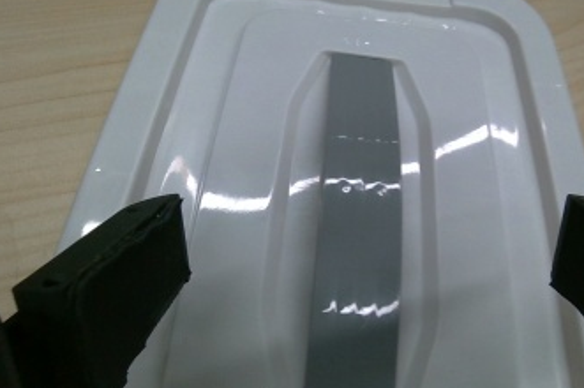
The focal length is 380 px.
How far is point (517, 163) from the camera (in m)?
0.15
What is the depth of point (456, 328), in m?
0.12
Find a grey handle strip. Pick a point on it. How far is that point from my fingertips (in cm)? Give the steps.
Where the fingertips would meet: pixel (369, 214), depth ≈ 11.4 cm
Grey handle strip: pixel (353, 332), depth ≈ 10.6 cm
Forward = object depth − fingertip depth = 10.6 − 11.4 = -0.8 cm
Right of the fingertips ≈ -0.5 cm
Down from the fingertips ≈ 3.2 cm
Total distance = √(forward² + right² + down²) = √((-0.8)² + (-0.5)² + 3.2²) = 3.3 cm
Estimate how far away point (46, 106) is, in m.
0.14
